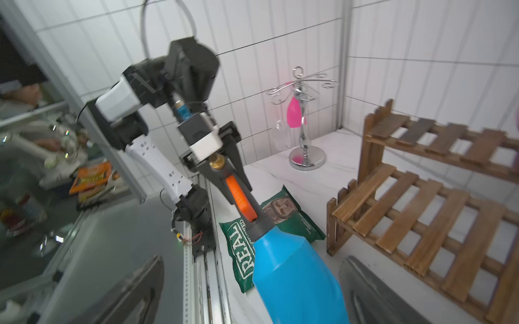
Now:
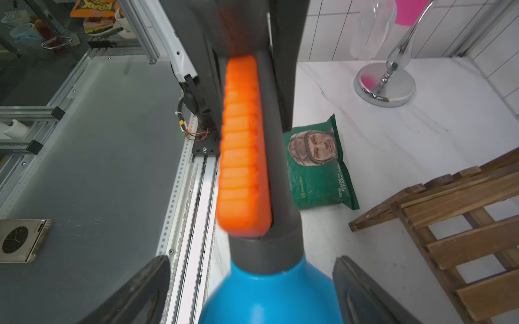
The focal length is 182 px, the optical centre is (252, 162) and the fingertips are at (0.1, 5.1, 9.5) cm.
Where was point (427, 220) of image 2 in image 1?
[347, 215]
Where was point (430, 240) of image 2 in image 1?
[353, 224]
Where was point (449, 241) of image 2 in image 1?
[361, 220]
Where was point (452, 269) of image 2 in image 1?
[370, 233]
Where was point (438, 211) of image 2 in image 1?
[349, 208]
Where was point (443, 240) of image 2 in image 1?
[359, 221]
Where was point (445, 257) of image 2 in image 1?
[363, 228]
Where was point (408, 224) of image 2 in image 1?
[340, 222]
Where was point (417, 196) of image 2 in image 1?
[337, 206]
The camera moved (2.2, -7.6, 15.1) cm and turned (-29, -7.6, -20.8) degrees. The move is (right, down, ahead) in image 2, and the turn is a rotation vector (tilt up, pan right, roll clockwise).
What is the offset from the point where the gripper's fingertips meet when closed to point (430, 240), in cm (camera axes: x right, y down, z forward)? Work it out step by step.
Match in image 1: (353, 224)
Lens distortion: small
With the camera's turn undone = (353, 224) rotated by (29, 7.6, 20.8) degrees = (363, 168)
Disparity in y = 168 - 240 = -72 px
Pixels from centre = 168 - 162 = 6 px
Depth = (focal length * move down - pixels from centre * move ahead) / disparity = (182 * (-7.6) - 6 * 15.1) / (-72) = (-1383.2 - 90.6) / (-72) = -1473.8 / (-72) = 20.5 cm
Right of the camera ≈ 20.2 cm
Down from the camera ≈ 8.3 cm
Offset = (right, down, depth) - fingertips = (20.2, 8.3, 20.5) - (0.1, 5.1, 9.5) = (20.1, 3.2, 11.0) cm
If I closed now, would that point be between the fingertips? no
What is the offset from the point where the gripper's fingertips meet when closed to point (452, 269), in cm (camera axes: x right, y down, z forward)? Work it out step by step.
Match in image 1: (370, 233)
Lens distortion: small
With the camera's turn undone = (370, 233) rotated by (29, 7.6, 20.8) degrees = (374, 181)
Disparity in y = 181 - 269 = -88 px
Pixels from centre = 181 - 162 = 19 px
Depth = (focal length * move down - pixels from centre * move ahead) / disparity = (182 * (-7.6) - 19 * 15.1) / (-88) = (-1383.2 - 286.9) / (-88) = -1670.1 / (-88) = 19.0 cm
Right of the camera ≈ 21.1 cm
Down from the camera ≈ 10.5 cm
Offset = (right, down, depth) - fingertips = (21.1, 10.5, 19.0) - (0.1, 5.1, 9.5) = (21.0, 5.4, 9.5) cm
If I closed now, would that point be between the fingertips? no
